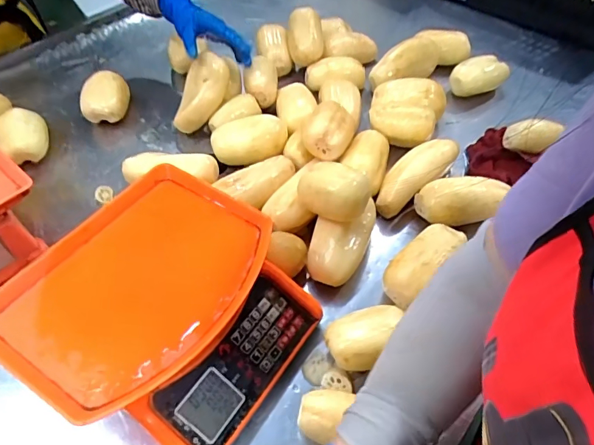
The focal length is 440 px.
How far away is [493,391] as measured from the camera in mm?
248

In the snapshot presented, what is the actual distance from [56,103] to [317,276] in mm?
694

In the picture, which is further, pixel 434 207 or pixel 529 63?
pixel 529 63

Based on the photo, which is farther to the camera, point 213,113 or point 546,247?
point 213,113

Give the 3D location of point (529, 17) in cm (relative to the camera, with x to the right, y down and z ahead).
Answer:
(56.2, -49.2, 105.4)

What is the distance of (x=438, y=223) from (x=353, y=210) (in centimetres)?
15.8

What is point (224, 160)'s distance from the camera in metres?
0.75

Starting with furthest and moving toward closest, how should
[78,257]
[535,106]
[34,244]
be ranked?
[535,106] → [34,244] → [78,257]

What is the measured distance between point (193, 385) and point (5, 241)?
34.3cm

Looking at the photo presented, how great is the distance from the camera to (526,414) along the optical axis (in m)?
0.22

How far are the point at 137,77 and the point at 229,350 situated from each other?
0.72 metres

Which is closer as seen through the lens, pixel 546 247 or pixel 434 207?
pixel 546 247

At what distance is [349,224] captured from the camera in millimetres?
595

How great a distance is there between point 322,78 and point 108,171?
1.425 ft

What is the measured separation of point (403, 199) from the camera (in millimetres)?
677

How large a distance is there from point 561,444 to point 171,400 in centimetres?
36.3

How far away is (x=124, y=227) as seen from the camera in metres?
0.54

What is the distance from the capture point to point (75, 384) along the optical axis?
41.9 centimetres

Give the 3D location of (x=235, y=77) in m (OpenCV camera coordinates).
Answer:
(-0.122, -0.288, 0.892)

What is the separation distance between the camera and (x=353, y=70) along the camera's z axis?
2.933 ft

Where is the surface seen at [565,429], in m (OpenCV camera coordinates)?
(0.123, 0.095, 0.192)

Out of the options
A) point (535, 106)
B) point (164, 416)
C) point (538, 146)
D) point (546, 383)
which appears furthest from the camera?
point (535, 106)

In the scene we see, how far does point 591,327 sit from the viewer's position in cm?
20.4
